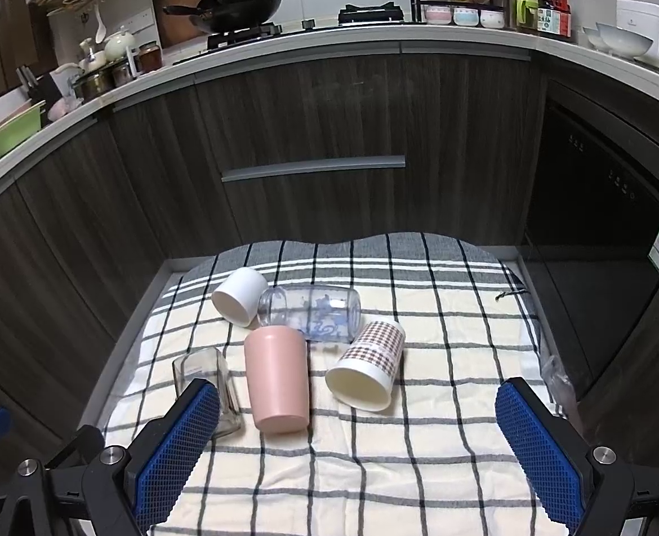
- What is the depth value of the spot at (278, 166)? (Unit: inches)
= 42.0
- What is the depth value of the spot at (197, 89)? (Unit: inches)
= 35.6
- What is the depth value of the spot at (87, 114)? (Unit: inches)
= 33.7
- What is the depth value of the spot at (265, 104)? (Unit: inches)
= 36.6
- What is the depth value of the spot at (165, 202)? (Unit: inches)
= 47.0
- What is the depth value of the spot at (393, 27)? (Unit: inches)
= 28.5
